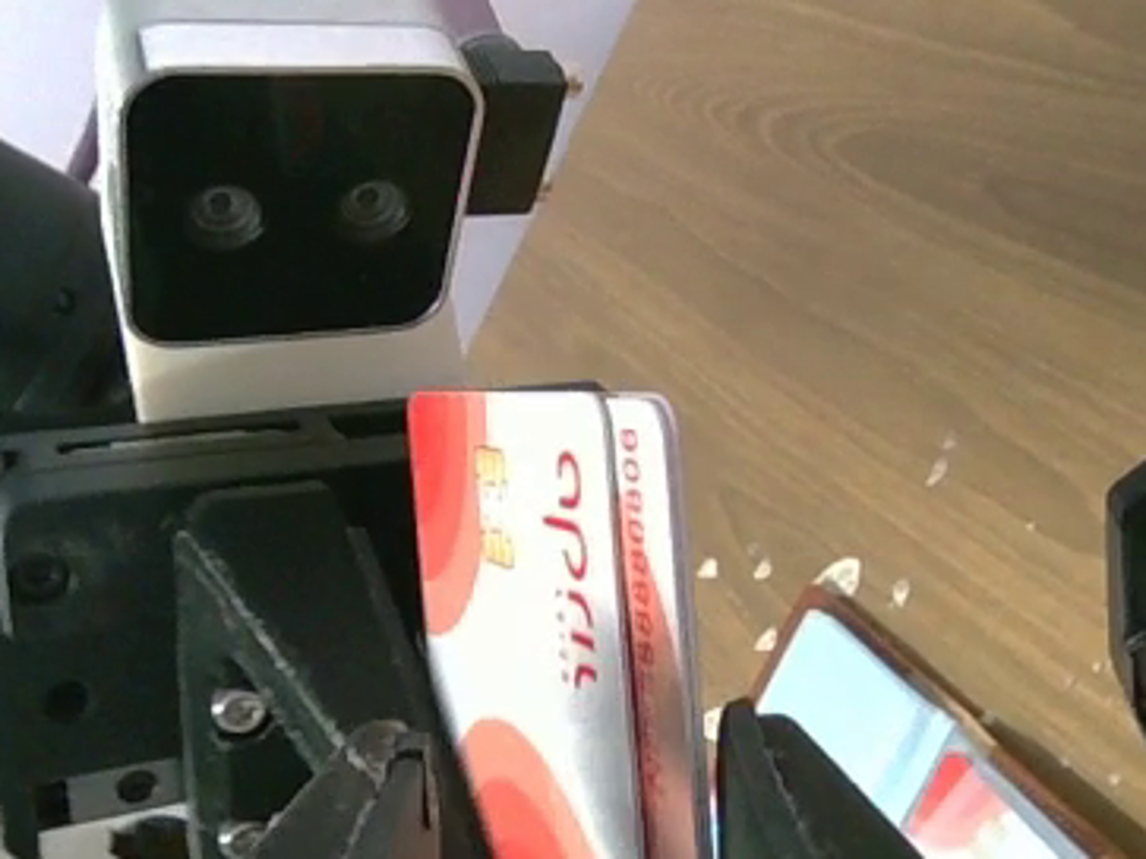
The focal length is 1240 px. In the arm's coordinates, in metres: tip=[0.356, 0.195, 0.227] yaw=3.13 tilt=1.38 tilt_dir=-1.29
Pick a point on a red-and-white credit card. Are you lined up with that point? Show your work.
Red-and-white credit card: at (557, 604)
Where the gripper would land if lowered vertically: (632, 798)
Gap right in the picture ≈ -0.002 m
Gap up in the picture ≈ 0.017 m
Picture right, in the arm's axes = (cos(yaw), sin(yaw)) = (cos(3.13), sin(3.13)) = (-1.000, 0.012)
Picture up, in the arm's axes = (-sin(yaw), cos(yaw)) = (-0.012, -1.000)
Move = gap right × picture right + gap up × picture up = -0.002 × (-1.000, 0.012) + 0.017 × (-0.012, -1.000) = (0.002, -0.017) m
Goal = tip + move = (0.356, 0.195) + (0.002, -0.017) = (0.358, 0.178) m
Length of the move = √(0.002² + (-0.017)²) = 0.017 m
Lined up (within 0.02 m)? 0.017 < 0.02, so yes
